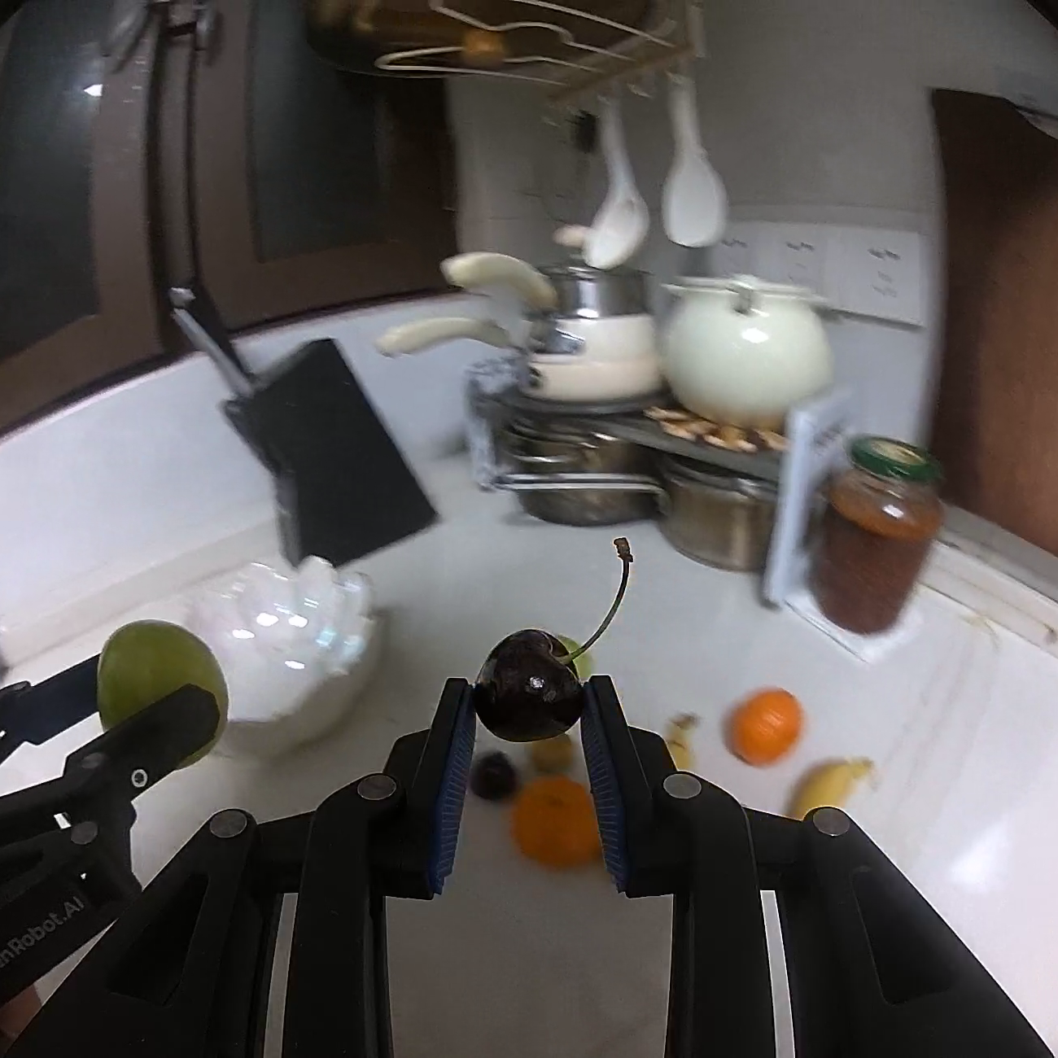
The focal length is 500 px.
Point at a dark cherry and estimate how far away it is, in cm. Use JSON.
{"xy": [530, 688], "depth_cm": 11.0}
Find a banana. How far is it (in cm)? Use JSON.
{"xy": [828, 784], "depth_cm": 21.3}
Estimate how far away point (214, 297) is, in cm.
44.9
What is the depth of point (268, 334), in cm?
47.4
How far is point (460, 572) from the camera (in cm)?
48.3
